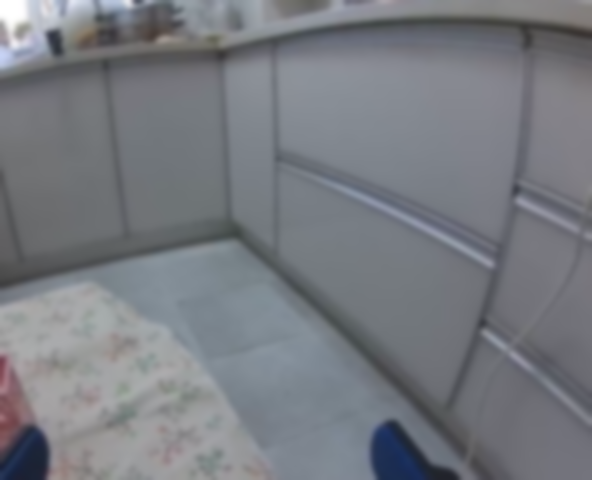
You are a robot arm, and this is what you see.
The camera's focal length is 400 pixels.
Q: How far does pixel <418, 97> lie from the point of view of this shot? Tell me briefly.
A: I'd say 644 mm.
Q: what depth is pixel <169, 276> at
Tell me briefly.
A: The depth is 1297 mm.
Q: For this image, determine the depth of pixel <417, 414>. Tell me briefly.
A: It's roughly 776 mm from the lens.
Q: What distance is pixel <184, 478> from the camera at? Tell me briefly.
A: Roughly 332 mm from the viewpoint.
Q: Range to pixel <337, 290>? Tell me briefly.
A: About 993 mm from the camera.
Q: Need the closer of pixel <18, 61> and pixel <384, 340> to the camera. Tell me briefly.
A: Closer: pixel <384, 340>
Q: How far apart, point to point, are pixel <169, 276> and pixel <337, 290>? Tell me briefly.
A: ~613 mm
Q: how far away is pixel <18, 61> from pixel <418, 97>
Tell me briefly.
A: Estimated: 1239 mm.
